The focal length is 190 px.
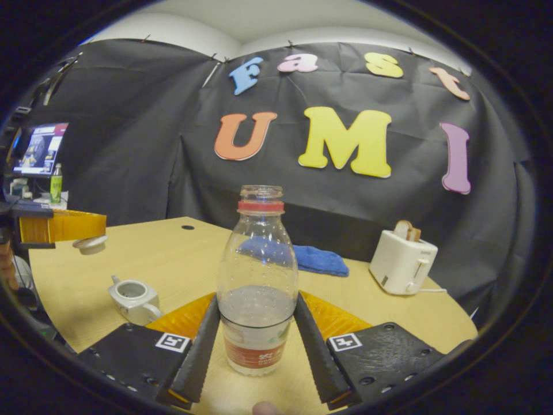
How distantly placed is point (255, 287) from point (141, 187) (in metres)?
1.019

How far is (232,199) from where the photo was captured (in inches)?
31.14

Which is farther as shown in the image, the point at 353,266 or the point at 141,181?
the point at 141,181

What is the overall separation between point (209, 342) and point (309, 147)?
0.728 meters

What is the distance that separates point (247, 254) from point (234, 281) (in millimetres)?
22

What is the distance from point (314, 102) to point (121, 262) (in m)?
0.948

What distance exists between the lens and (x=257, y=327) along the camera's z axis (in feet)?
0.306

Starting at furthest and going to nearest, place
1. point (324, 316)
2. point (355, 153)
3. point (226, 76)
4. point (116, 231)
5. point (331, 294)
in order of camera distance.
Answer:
1. point (226, 76)
2. point (355, 153)
3. point (116, 231)
4. point (331, 294)
5. point (324, 316)

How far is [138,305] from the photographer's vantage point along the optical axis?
0.140 metres

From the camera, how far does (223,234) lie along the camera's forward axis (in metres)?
0.719

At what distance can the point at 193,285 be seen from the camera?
0.309 meters

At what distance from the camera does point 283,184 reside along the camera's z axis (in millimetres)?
712

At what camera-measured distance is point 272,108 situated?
2.525 feet

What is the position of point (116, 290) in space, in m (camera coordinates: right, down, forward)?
(-0.201, 0.121, 0.144)

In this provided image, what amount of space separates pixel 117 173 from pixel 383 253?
1.189 meters

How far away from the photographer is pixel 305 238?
685 millimetres

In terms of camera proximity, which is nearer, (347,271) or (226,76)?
(347,271)

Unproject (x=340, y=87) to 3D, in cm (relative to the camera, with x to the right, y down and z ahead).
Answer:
(31.2, -62.1, 64.1)

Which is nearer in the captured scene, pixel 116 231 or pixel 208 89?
pixel 116 231

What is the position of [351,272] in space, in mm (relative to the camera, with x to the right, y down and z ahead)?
(243, 231, 518)

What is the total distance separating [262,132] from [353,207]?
52.5 cm

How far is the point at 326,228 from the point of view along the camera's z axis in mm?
652

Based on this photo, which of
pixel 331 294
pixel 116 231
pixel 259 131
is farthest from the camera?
pixel 259 131
